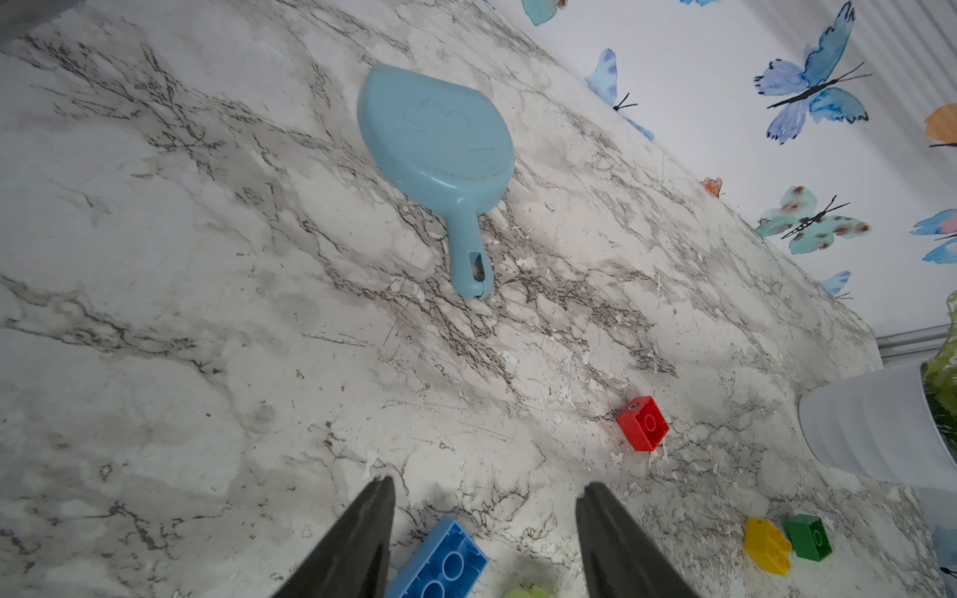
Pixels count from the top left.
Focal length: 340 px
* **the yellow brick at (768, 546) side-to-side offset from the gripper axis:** right: 26.3 cm
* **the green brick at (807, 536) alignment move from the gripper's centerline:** right: 32.7 cm; down: 25.9 cm
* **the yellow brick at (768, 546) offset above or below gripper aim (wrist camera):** down: 23.8 cm
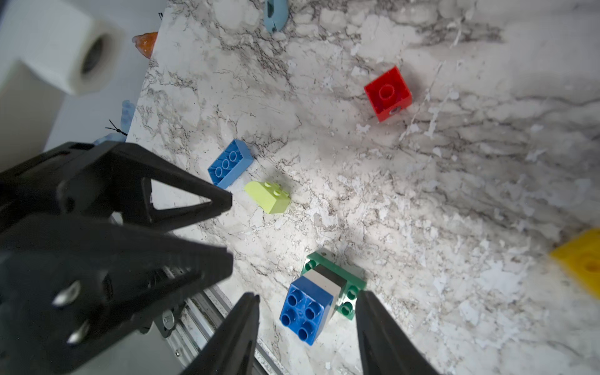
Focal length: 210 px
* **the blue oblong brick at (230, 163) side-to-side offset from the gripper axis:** left: 9.8 cm
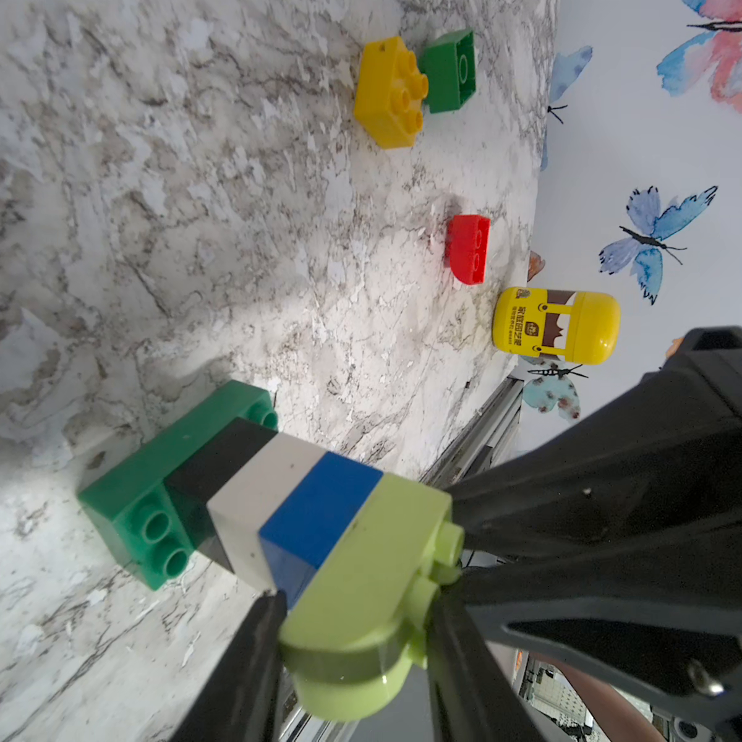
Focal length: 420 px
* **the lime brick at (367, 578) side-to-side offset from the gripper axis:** right: 0.4 cm
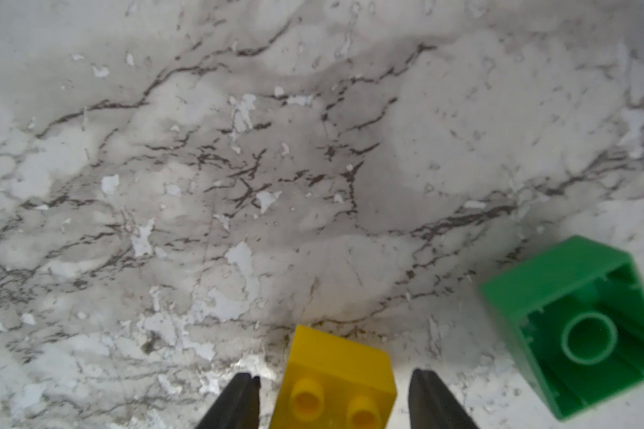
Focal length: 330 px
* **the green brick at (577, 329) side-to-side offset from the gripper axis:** right: 6.8 cm
